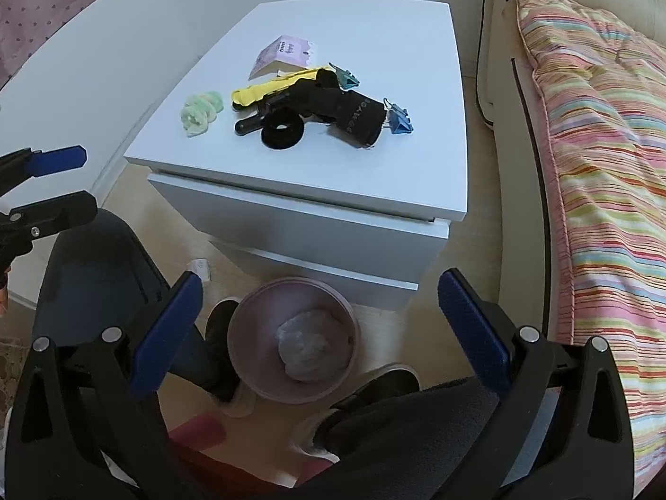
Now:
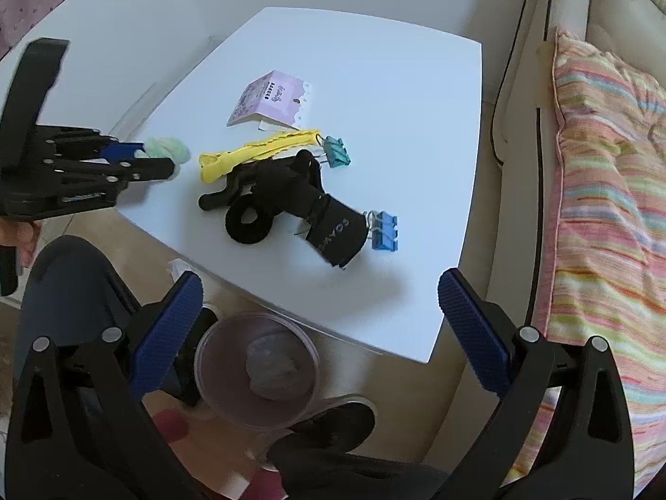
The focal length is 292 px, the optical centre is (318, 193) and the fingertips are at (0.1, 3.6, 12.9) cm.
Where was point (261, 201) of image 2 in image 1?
[293, 106]
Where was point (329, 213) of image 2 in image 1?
[352, 101]
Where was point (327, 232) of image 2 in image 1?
[354, 110]
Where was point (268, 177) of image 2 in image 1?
[297, 87]
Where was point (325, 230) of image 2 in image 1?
[352, 109]
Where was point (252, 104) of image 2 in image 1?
[269, 57]
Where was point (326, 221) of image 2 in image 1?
[351, 106]
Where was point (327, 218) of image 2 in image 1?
[351, 104]
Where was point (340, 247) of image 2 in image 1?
[366, 121]
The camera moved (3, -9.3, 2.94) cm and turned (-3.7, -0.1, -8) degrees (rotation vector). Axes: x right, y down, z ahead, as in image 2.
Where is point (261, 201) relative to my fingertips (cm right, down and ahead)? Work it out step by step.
Match in image 1: (293, 106)
Lens distortion: small
With the camera's turn undone = (293, 106) rotated by (3.7, 0.1, 8) degrees = (307, 82)
Disparity in y = 82 - 201 = -119 px
Pixels from centre = 82 - 193 = -111 px
Depth = (focal length · move down - pixels from centre · move ahead) / disparity = (292 · (-9.3) - (-111) · 2.94) / (-119) = (-2715.6 - (-326.34)) / (-119) = -2389.26 / (-119) = 20.1 cm
Right of the camera = (x - centre x) · depth / focal length = (261 - 318) · 20.1 / 292 = -3.9 cm
Down from the camera = (y - centre y) · depth / focal length = (201 - 193) · 20.1 / 292 = 0.6 cm
From the fingertips = (right, down, depth) - fingertips = (-3.9, 0.6, 20.1) - (0.1, 3.6, 12.9) = (-4.0, -3.0, 7.2) cm
If I closed now, would that point be between the fingertips? no
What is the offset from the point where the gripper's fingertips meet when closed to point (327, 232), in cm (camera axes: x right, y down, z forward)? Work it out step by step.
Match in image 1: (354, 110)
Lens distortion: small
With the camera's turn undone = (354, 110) rotated by (3.7, 0.1, 8) degrees = (368, 95)
Disparity in y = 95 - 232 = -137 px
Pixels from centre = 95 - 193 = -98 px
Depth = (focal length · move down - pixels from centre · move ahead) / disparity = (292 · (-9.3) - (-98) · 2.94) / (-137) = (-2715.6 - (-288.12)) / (-137) = -2427.48 / (-137) = 17.7 cm
Right of the camera = (x - centre x) · depth / focal length = (327 - 318) · 17.7 / 292 = 0.5 cm
Down from the camera = (y - centre y) · depth / focal length = (232 - 193) · 17.7 / 292 = 2.4 cm
From the fingertips = (right, down, depth) - fingertips = (0.5, 2.4, 17.7) - (0.1, 3.6, 12.9) = (0.4, -1.2, 4.8) cm
If I closed now, would that point be between the fingertips? no
